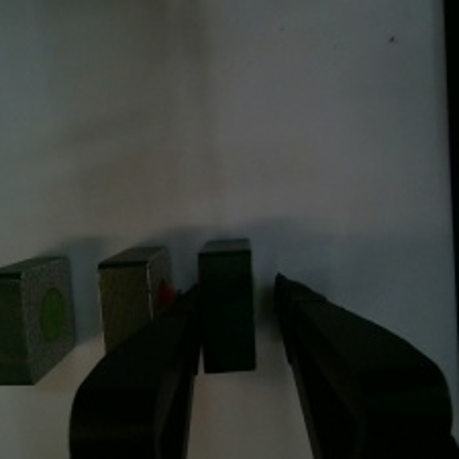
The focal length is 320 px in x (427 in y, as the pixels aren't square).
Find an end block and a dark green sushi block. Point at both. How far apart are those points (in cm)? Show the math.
End block: at (23, 325), depth: about 13.1 cm
Dark green sushi block: at (227, 309), depth: about 12.7 cm
Difference in the image plane: about 8.4 cm
Depth difference = 13.1 - 12.7 = 0.4 cm
Distance = sqrt(difference in the image plane^2 + depth difference^2) = sqrt(8.4^2 + 0.4^2) = 8.4 cm
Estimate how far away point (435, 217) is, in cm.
15.2
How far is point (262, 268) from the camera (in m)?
0.16
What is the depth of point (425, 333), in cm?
15.8
